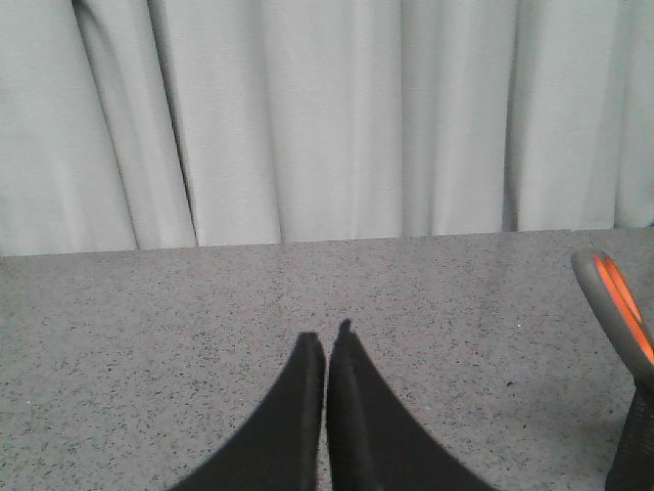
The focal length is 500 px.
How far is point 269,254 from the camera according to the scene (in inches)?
23.96

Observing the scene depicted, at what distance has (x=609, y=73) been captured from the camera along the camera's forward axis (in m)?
0.573

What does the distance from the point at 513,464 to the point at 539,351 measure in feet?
0.427

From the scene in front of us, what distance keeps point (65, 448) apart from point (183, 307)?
0.574ft

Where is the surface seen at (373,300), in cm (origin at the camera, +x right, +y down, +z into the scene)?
(4.7, 7.8, 52.1)

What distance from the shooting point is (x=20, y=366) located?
0.435 meters

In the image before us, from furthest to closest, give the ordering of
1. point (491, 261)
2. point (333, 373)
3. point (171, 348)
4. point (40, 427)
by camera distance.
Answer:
1. point (491, 261)
2. point (171, 348)
3. point (40, 427)
4. point (333, 373)

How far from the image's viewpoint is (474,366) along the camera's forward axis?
0.430m

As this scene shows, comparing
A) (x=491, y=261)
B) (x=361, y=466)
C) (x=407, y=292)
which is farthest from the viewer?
(x=491, y=261)

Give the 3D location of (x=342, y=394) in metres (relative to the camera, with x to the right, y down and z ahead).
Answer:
(0.003, 0.029, 0.087)

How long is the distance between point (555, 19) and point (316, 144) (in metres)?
0.299

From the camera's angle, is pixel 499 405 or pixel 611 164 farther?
pixel 611 164

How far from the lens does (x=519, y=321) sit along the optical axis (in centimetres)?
48.7

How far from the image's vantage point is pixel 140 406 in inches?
15.45

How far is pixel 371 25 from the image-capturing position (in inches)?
20.92

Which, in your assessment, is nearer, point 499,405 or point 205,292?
point 499,405

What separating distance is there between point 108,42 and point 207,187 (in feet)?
0.600

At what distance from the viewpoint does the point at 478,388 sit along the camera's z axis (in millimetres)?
408

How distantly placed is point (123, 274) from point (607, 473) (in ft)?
1.603

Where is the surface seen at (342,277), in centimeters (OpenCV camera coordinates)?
(1.7, 5.8, 56.0)

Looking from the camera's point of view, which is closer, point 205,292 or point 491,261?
point 205,292

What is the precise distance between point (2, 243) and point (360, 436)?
67.0 centimetres

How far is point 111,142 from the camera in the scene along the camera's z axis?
58.1 centimetres
